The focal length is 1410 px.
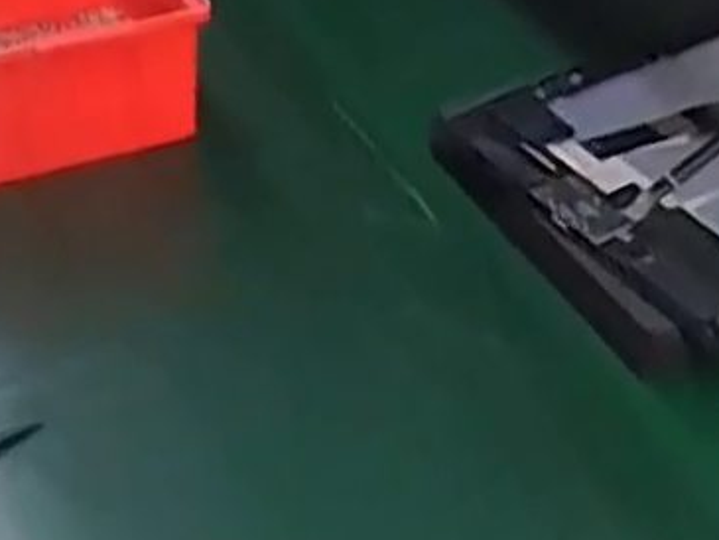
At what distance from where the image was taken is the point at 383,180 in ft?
1.81

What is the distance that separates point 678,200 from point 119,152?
22.7 centimetres

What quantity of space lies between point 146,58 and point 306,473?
17.0 cm

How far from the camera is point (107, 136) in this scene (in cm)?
57.3

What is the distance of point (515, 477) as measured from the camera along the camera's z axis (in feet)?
1.74

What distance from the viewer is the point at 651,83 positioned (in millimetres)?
603

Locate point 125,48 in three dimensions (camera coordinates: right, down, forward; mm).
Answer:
(-88, -83, 527)

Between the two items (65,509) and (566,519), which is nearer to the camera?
(65,509)

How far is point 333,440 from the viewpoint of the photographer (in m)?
0.54

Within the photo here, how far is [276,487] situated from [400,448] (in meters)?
0.05

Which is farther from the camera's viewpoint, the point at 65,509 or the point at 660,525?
the point at 660,525

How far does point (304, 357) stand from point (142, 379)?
0.204ft

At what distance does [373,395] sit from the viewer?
54.7 centimetres

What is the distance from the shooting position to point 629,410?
20.57 inches

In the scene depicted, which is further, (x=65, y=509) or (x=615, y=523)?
(x=615, y=523)

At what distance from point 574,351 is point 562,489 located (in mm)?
51

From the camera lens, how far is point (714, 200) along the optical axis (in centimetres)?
56.9

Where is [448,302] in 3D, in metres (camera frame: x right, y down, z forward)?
(0.035, 0.013, 0.547)

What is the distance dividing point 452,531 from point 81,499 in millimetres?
142

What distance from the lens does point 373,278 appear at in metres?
0.55

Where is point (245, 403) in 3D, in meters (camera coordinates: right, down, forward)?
(-0.044, 0.051, 0.542)
